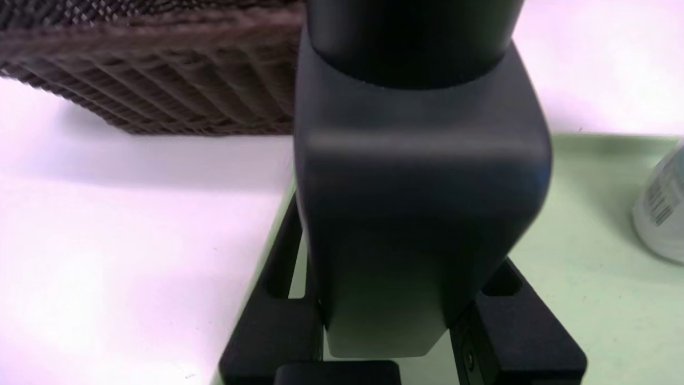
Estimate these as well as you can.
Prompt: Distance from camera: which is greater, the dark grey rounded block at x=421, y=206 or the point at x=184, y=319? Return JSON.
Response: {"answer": "point at x=184, y=319"}

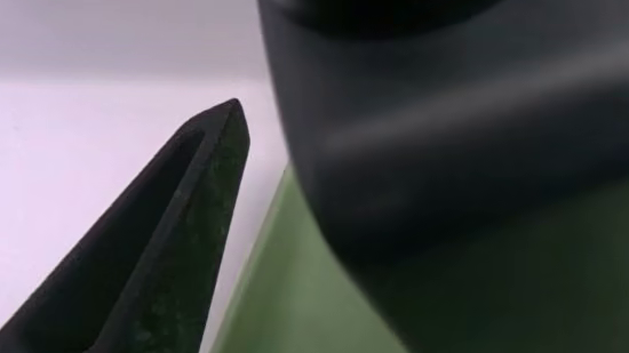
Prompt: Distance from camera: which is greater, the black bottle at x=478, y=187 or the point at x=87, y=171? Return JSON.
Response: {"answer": "point at x=87, y=171"}

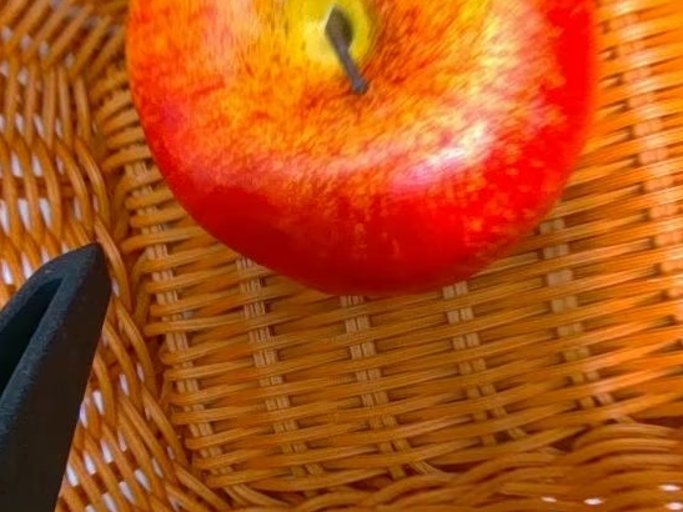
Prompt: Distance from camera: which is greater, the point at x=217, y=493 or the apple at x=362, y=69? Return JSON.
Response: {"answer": "point at x=217, y=493"}

